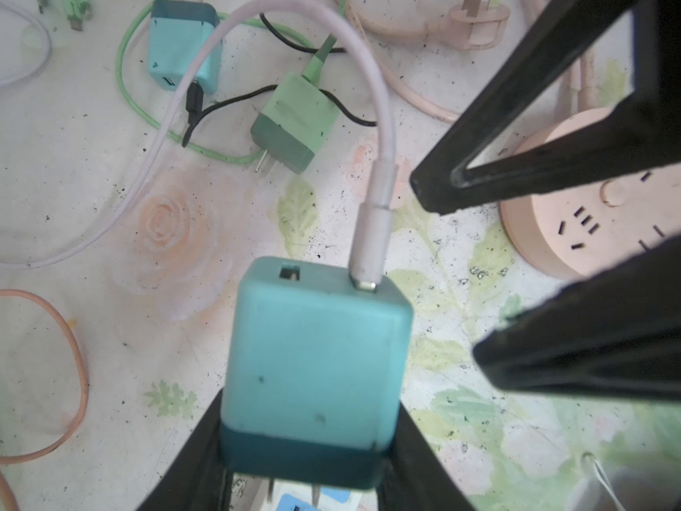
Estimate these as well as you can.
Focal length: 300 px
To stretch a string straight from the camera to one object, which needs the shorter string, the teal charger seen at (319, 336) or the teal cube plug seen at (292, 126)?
the teal charger

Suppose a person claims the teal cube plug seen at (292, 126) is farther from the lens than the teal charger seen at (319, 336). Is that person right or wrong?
right

